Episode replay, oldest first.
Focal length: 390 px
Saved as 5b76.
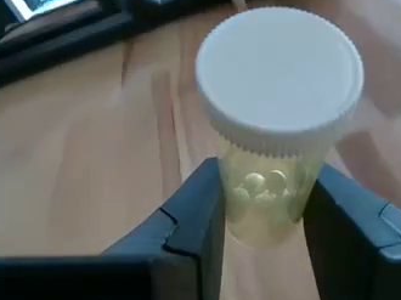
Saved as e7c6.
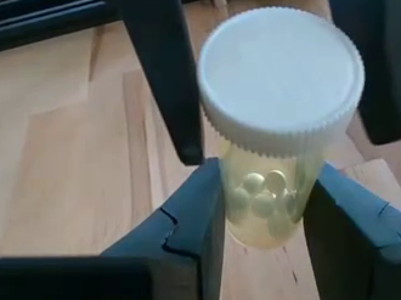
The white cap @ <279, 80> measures 25 millimetres across.
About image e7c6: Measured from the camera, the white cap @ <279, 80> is 61 millimetres away.
